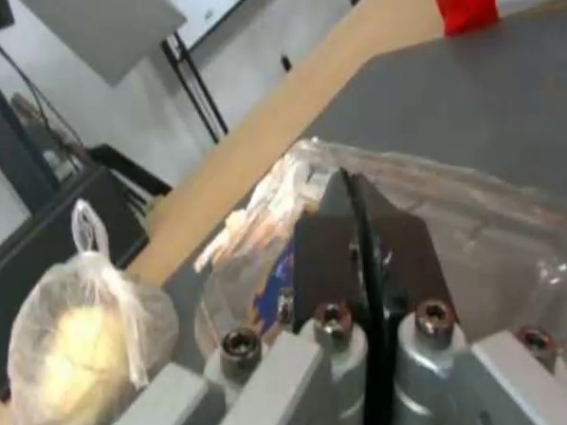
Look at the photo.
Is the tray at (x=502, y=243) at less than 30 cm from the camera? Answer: Yes
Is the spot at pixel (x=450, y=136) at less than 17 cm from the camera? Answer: No
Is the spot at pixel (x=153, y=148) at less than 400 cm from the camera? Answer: Yes
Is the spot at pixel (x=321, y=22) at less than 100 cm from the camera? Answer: No
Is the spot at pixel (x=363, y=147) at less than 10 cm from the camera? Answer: No
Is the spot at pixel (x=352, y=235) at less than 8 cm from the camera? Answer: No
